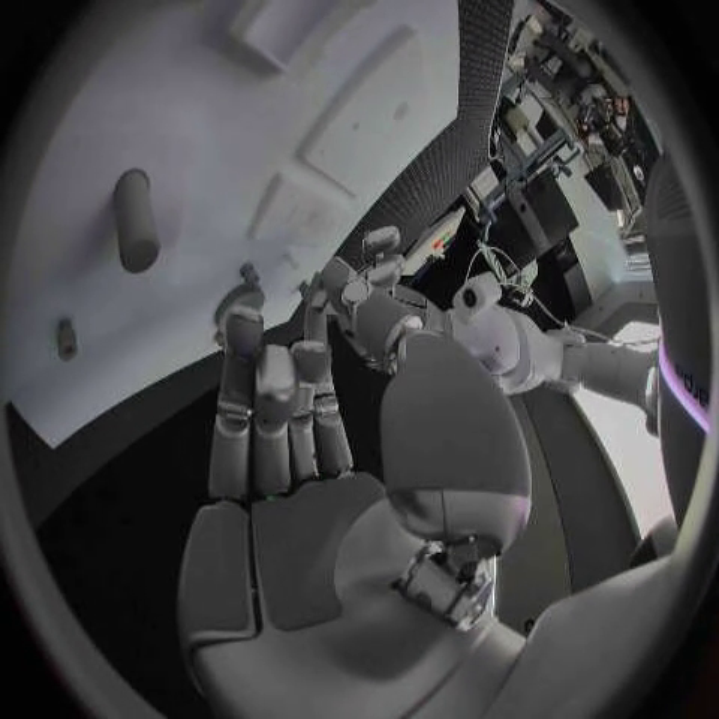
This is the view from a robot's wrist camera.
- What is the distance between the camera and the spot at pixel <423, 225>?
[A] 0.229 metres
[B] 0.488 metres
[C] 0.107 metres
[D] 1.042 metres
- [B]
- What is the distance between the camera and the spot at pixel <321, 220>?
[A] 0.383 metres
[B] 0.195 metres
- [B]
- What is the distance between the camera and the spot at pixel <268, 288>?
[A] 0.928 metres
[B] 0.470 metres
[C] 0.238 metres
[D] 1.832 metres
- [C]
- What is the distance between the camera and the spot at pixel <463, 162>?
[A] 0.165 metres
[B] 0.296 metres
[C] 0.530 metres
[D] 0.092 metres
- [B]
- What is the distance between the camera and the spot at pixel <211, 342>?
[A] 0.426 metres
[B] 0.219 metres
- [B]
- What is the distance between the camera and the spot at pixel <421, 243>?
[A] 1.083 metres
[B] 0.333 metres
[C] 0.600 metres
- [A]
